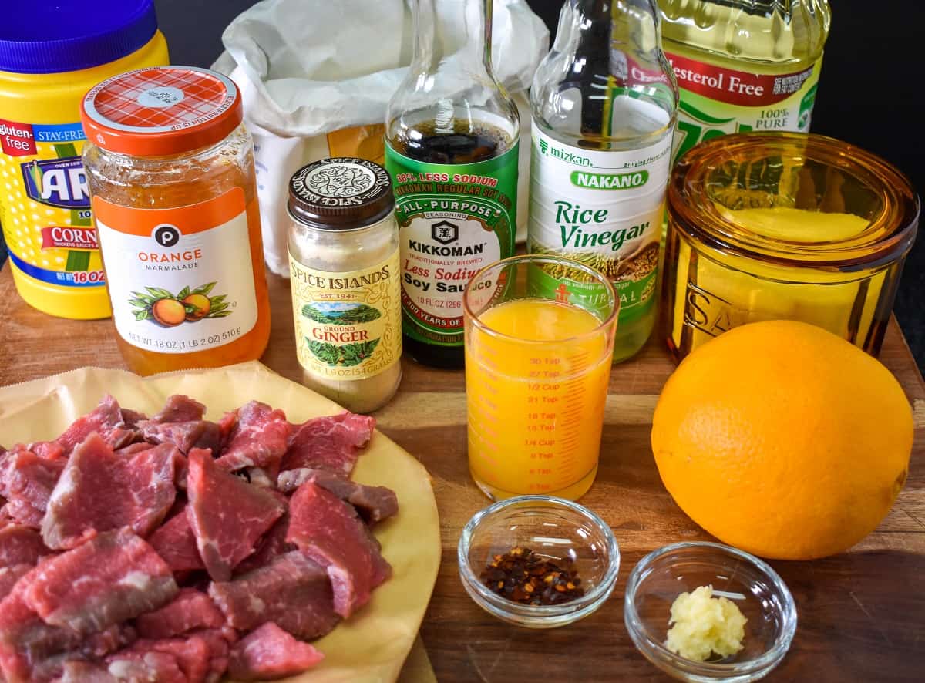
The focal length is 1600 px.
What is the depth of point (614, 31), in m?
0.691
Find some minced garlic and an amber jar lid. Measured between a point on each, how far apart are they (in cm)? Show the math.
Minced garlic: at (704, 626), depth ≈ 57.9 cm
Amber jar lid: at (162, 111), depth ≈ 65.4 cm
Offset in the image plane ≈ 28.9 cm
Depth offset = 65.4 − 57.9 = 7.5 cm
Total distance = √(offset in the image plane² + depth offset²) = √(28.9² + 7.5²) = 29.9 cm
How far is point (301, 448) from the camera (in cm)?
65.2
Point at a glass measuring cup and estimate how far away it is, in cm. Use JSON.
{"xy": [537, 375], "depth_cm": 62.1}
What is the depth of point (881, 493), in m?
0.602
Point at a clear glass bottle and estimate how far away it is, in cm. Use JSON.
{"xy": [176, 220], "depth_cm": 65.7}
